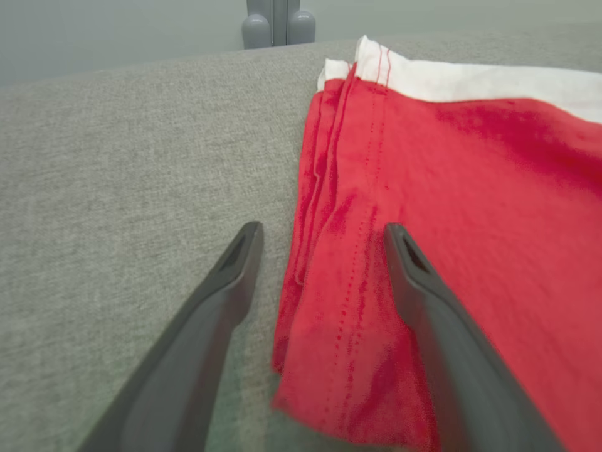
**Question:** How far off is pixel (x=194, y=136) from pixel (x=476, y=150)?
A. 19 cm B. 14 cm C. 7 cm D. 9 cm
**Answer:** B. 14 cm

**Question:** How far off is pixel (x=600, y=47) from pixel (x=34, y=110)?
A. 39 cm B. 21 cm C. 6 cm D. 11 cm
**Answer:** A. 39 cm

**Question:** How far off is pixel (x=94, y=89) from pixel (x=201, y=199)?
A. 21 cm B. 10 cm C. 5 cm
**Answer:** B. 10 cm

